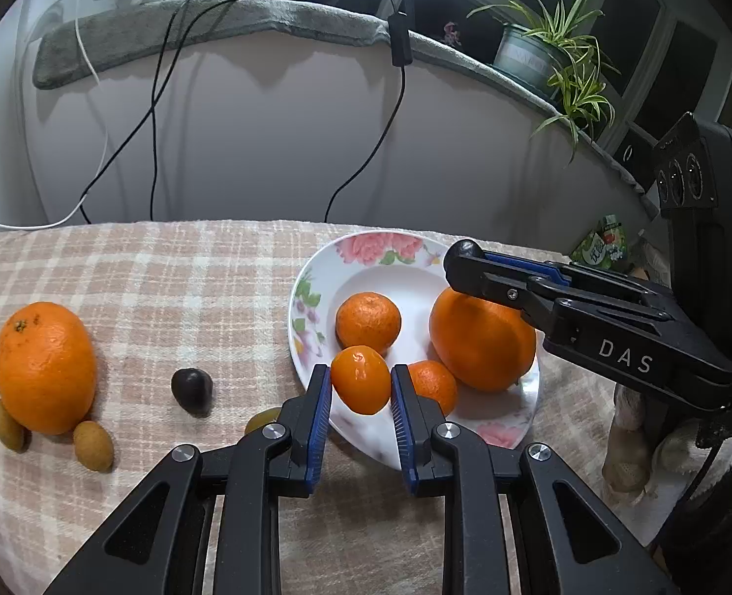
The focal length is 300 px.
Q: Compare the small mandarin @ 360,380 with the flowered plate @ 312,284: which one is closer to the camera?
A: small mandarin
Q: Which is at a greater distance from the camera, pixel 567,230 or pixel 503,326?
A: pixel 567,230
Q: Checking: how far is pixel 295,142 from my camera right now? (in inches) Number only.
A: 13.3
Q: Would you say pixel 533,155 or pixel 252,290 is farther from the camera?
A: pixel 533,155
Q: hey which is further back, pixel 252,287 or pixel 307,474
A: pixel 252,287
